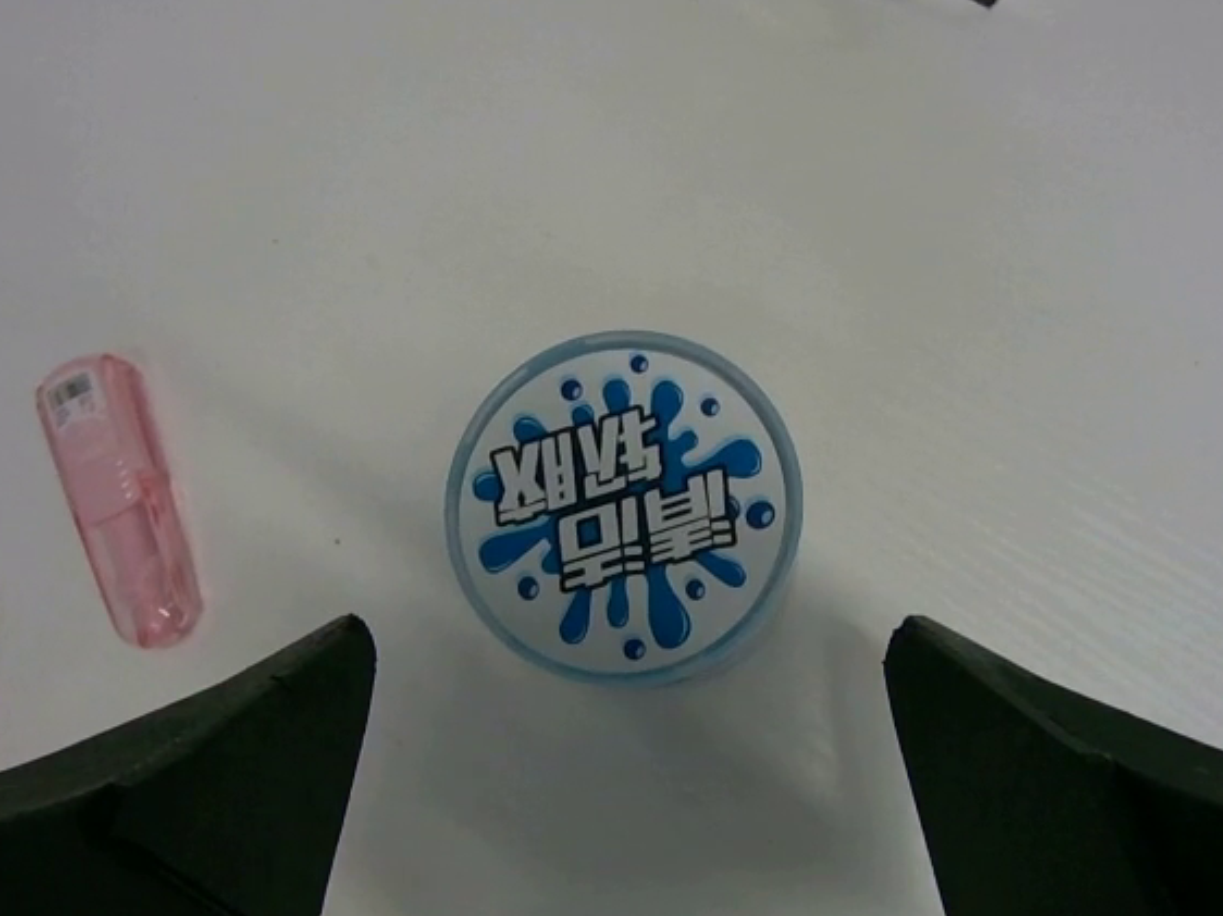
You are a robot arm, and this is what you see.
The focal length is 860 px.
Query: How wide does the hand have to open to take the light pink capsule at (x=120, y=499)? Reply in plain English.
Result: To grasp the light pink capsule at (x=120, y=499), the gripper must open about 1.0 inches.
Query: Need to know how long the light pink capsule at (x=120, y=499) is before moving on. Reply in plain English.
Result: End to end, the light pink capsule at (x=120, y=499) spans about 3.3 inches.
Query: Tell me the distance from the viewpoint to the light pink capsule at (x=120, y=499). Reply in plain English.
Result: In this image, the depth of the light pink capsule at (x=120, y=499) is roughly 9.0 inches.
